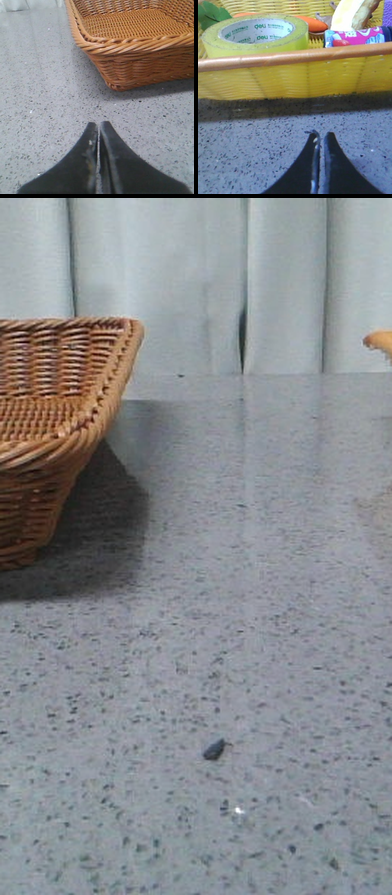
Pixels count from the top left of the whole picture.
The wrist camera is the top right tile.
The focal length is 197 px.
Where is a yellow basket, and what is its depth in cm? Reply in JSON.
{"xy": [310, 76], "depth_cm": 16.3}
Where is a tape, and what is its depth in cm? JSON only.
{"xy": [255, 35], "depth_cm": 26.2}
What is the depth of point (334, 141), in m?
0.100
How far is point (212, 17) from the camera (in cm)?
29.4
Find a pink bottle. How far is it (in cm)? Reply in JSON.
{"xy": [362, 35], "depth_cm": 20.7}
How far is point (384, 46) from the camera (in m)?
0.141
